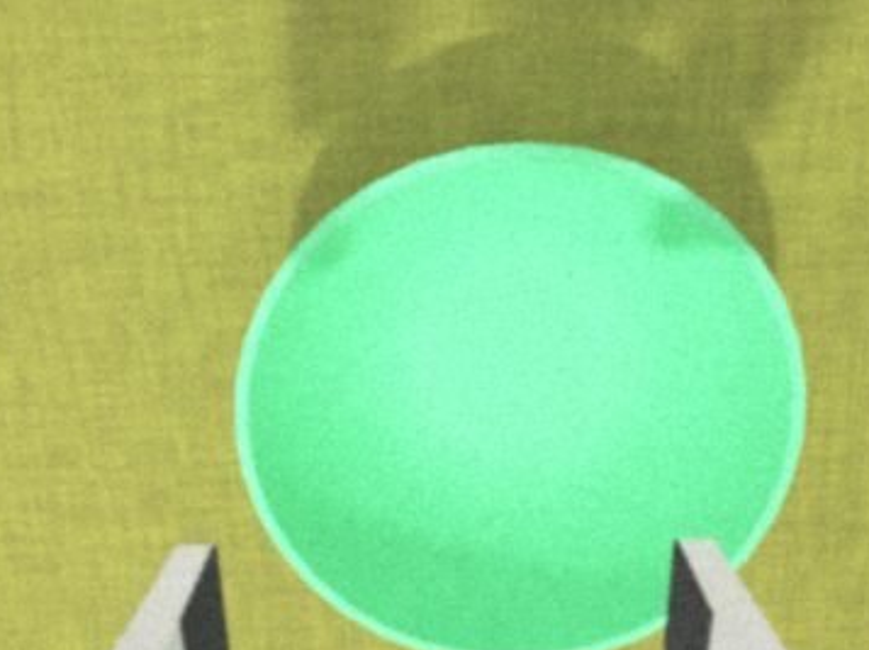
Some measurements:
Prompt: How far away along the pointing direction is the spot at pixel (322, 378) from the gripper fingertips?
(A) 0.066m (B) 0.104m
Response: B

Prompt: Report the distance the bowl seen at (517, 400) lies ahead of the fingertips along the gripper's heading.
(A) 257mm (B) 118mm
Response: B

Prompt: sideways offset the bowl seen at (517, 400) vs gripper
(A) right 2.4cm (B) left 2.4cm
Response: A

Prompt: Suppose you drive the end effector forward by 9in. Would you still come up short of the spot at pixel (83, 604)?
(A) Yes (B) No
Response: B

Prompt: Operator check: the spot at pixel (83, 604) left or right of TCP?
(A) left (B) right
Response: A

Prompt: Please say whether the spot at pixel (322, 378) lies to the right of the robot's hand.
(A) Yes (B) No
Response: B

